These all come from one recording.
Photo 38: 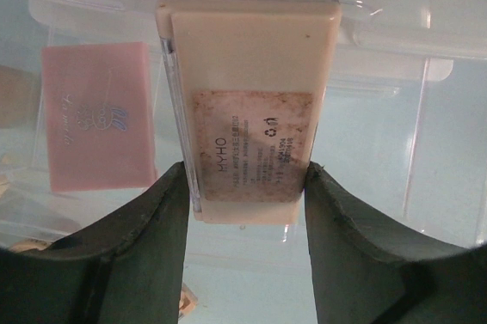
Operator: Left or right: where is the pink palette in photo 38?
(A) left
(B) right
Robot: A
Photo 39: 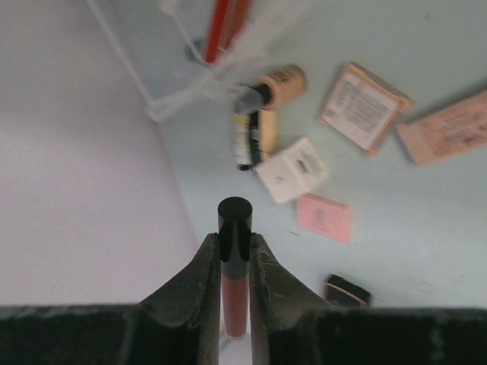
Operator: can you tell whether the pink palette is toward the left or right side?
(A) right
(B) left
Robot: A
